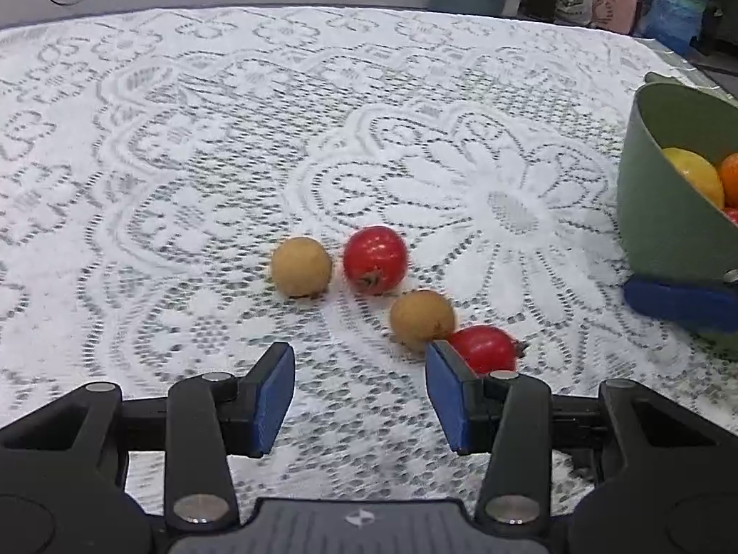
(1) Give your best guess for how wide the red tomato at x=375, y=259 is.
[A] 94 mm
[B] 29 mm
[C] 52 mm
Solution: B
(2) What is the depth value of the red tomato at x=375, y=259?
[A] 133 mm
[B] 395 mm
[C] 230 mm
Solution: C
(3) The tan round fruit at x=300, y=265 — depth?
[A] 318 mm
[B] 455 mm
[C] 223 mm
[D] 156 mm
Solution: C
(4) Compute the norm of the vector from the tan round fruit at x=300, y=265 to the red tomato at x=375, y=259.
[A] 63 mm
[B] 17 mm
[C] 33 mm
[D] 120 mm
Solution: C
